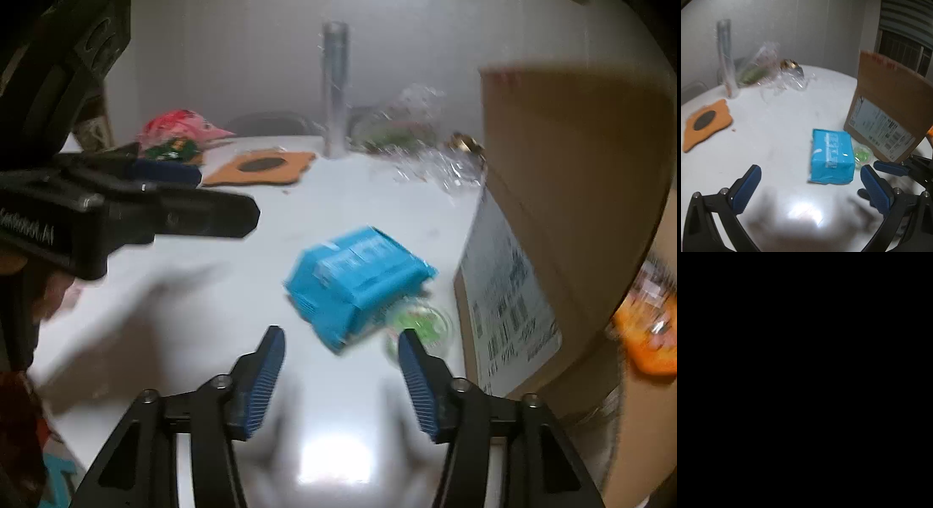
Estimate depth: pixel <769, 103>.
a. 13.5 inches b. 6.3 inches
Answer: a
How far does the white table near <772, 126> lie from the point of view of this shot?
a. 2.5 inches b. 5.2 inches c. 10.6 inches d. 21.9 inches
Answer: c
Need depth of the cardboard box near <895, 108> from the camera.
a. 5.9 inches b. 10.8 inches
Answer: a
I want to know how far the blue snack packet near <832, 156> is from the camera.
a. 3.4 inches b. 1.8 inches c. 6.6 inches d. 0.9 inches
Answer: c
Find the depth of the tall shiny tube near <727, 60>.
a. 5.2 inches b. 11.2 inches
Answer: b
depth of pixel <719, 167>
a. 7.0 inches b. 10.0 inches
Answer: a
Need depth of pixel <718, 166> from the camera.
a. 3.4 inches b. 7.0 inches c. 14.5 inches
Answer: b
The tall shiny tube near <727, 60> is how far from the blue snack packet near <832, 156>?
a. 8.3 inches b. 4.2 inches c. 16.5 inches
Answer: c
